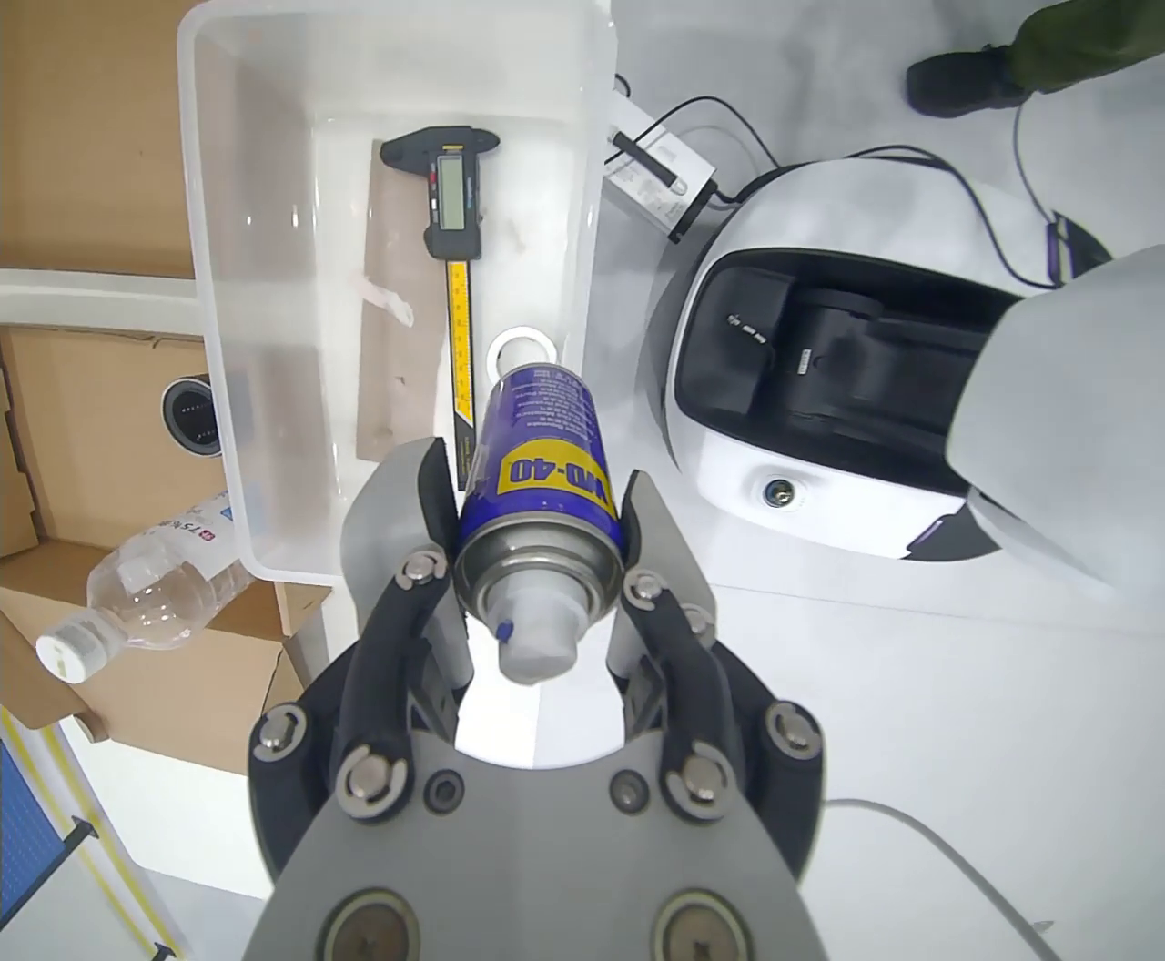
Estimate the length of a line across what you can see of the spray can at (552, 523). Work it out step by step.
True size ≈ 4.1 cm
Edge pixels: (459, 526), (619, 521)
Apparent size = sqrt((619 - 459)^2 + (526 - 521)^2) = 160 px
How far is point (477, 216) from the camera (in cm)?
26.6
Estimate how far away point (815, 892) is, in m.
1.575
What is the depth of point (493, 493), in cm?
11.3
